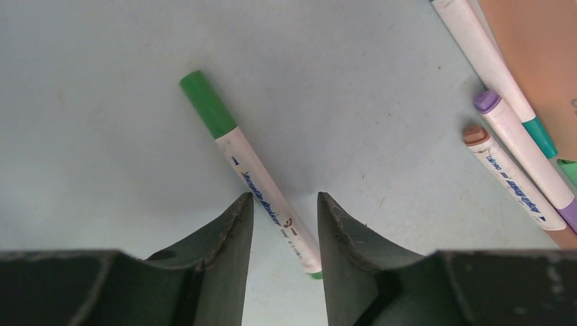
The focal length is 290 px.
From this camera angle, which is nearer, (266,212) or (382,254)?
(382,254)

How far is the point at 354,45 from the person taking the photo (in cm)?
14.6

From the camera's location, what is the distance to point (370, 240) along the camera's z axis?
0.085 m

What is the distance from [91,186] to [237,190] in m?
0.069

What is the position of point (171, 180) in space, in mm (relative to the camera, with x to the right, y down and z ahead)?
(-59, 8, 144)

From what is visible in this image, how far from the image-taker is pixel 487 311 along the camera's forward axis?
3.0 cm

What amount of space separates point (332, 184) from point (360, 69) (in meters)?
0.062

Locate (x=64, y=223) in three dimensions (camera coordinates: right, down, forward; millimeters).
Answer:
(-109, 29, 140)

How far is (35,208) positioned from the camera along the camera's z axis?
5.37 inches

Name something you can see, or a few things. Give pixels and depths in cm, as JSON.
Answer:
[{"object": "green cap", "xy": [208, 104], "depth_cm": 13.3}]

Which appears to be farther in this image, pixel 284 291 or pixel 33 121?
pixel 284 291

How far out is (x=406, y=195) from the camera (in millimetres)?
168

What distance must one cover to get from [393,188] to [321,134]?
0.175ft

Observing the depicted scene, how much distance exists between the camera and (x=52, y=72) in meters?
0.127

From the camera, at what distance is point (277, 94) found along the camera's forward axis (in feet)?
0.475

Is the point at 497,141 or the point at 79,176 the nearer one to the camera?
the point at 79,176

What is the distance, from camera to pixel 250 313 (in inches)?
6.56

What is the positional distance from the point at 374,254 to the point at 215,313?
41mm
